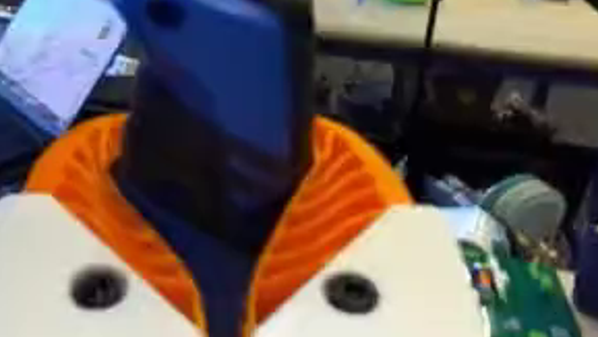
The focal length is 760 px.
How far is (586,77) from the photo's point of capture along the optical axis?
6.859ft

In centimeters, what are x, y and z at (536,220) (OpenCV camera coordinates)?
(33.0, 6.9, 113.5)

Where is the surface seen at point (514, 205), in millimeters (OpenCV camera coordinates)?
(299, 49, 1131)

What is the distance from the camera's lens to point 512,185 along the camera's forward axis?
1165 mm

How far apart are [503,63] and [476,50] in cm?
7.7

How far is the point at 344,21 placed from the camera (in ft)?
7.086

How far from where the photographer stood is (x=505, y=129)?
2.229 meters

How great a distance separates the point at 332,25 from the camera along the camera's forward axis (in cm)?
210.8

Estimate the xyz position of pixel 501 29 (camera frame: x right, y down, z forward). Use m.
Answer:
(0.587, -0.410, 2.274)

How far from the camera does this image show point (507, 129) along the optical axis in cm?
223.0

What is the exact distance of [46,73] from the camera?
1.100 meters

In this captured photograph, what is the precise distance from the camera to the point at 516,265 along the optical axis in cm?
91.2

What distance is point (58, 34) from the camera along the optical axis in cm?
111.6
